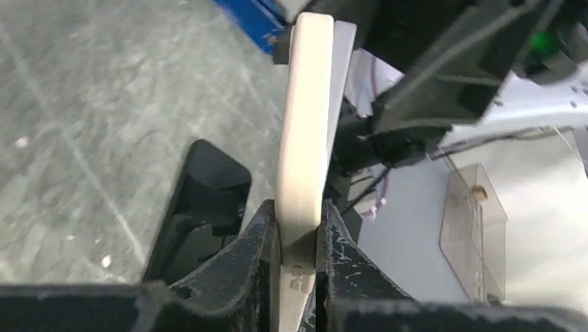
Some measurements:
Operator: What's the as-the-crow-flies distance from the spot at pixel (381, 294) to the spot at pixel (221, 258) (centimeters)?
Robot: Around 3.5 cm.
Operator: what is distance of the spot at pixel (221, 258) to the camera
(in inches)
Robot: Around 3.7 in.
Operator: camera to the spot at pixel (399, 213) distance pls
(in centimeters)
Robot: Around 69.1 cm.
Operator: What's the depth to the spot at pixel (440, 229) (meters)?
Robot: Around 0.811 m.
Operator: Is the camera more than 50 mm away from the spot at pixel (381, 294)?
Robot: Yes.
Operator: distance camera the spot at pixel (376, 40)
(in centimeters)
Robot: Around 25.1 cm.
